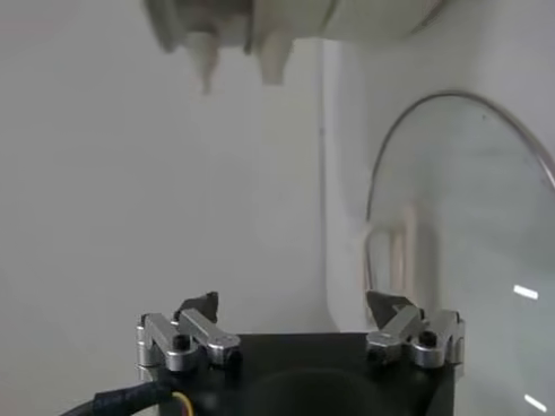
Q: i need the depth for the lid at (497, 214)
(in inches)
A: 9.5 inches
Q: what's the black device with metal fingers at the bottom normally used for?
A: It's used for gripping and picking up objects.
Q: I want to know how far pixel (328, 245) is from the camera. (in inches)
A: 25.7 inches
Q: Tell me the distance from the viewpoint to pixel (473, 137). (in inches)
A: 10.2 inches
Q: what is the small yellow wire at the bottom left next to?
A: It's next to the end of the thick black cable, by the gripper's black body.
Q: Camera-to-pixel (531, 33) range, in inches?
A: 8.1 inches
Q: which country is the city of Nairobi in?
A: Nairobi is in Kenya.
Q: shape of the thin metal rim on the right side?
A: The rim is curved, like part of a circle or oval.
